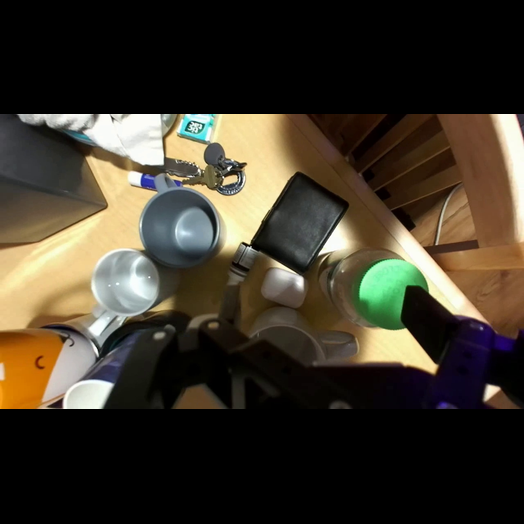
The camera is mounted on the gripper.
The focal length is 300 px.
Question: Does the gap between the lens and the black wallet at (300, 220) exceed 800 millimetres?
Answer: no

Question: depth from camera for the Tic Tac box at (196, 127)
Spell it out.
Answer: three hundred ninety-three millimetres

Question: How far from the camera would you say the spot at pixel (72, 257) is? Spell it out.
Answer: four hundred nineteen millimetres

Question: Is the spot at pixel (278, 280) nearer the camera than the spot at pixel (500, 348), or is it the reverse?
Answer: the spot at pixel (500, 348)

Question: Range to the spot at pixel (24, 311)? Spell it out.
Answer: four hundred twenty-three millimetres

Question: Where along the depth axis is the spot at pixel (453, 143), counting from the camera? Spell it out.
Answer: three hundred fifty-four millimetres

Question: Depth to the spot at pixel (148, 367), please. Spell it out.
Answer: ninety-one millimetres

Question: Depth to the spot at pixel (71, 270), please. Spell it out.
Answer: four hundred nineteen millimetres

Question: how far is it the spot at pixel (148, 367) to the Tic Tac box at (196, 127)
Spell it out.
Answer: three hundred seventy millimetres

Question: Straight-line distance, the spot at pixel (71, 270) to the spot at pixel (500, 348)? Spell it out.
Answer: four hundred seventy-one millimetres

